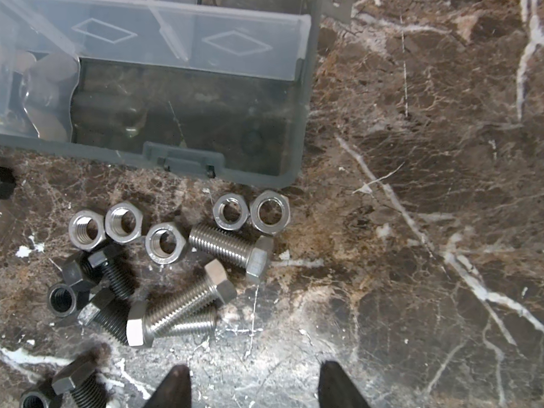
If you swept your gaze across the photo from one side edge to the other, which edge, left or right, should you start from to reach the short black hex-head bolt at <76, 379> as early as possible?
left

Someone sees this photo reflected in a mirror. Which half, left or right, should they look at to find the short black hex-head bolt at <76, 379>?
right

